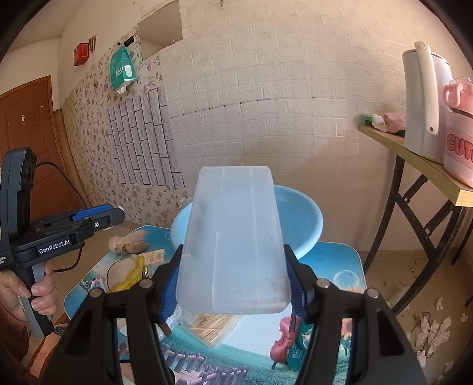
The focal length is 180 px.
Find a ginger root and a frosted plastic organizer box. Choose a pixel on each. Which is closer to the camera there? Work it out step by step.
Ginger root: at (127, 241), depth ≈ 36.4 cm
Frosted plastic organizer box: at (233, 242), depth ≈ 10.7 cm
Depths: 10.7 < 36.4
Answer: frosted plastic organizer box
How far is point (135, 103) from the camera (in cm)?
84.9
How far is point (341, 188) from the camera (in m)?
0.710
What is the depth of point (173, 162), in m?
0.966
